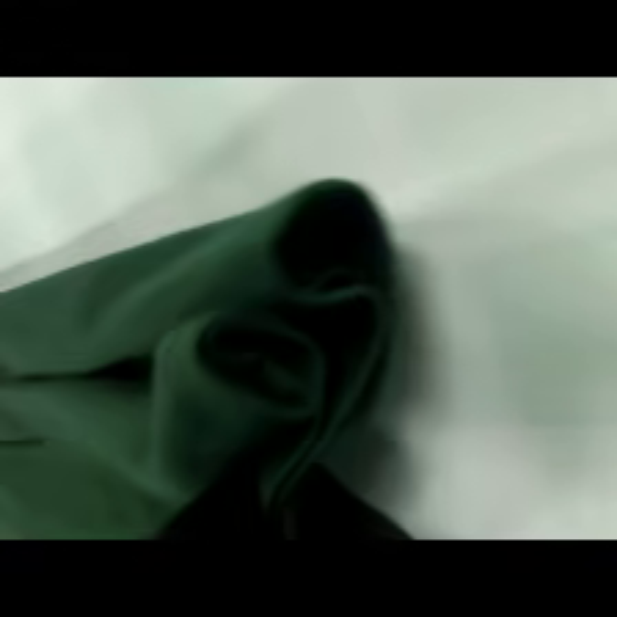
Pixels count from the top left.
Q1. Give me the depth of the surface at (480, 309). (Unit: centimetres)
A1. Estimated at 14.4 centimetres.

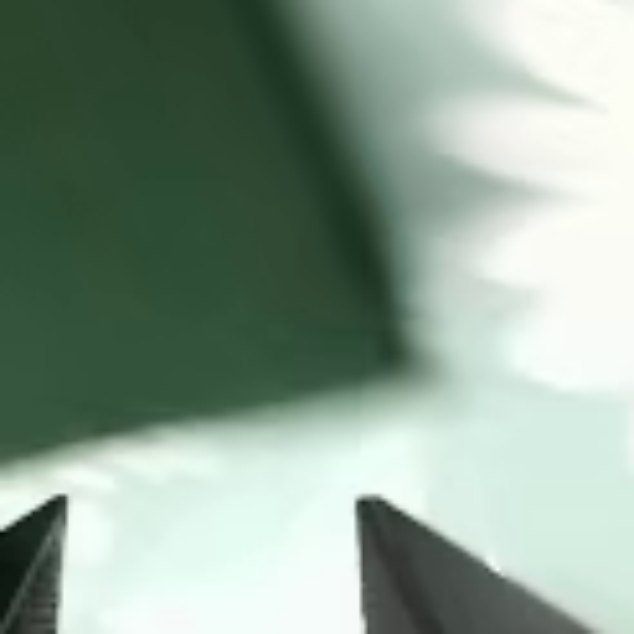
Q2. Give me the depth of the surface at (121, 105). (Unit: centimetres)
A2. Estimated at 20.7 centimetres.

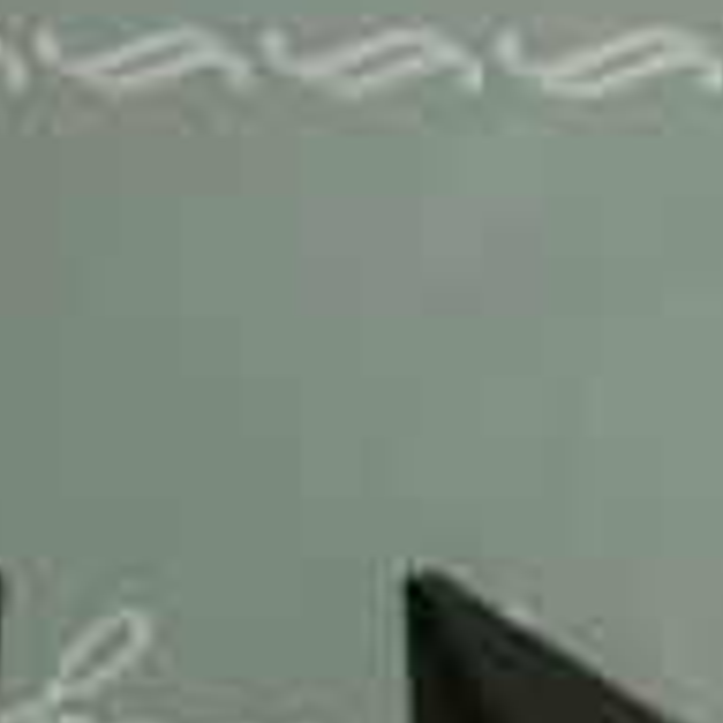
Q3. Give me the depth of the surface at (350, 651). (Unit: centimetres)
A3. Estimated at 30.5 centimetres.

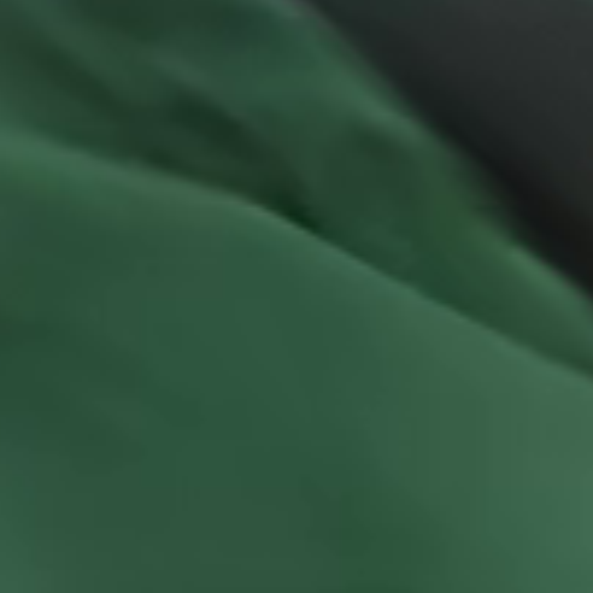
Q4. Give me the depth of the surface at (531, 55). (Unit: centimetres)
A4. Estimated at 35.2 centimetres.

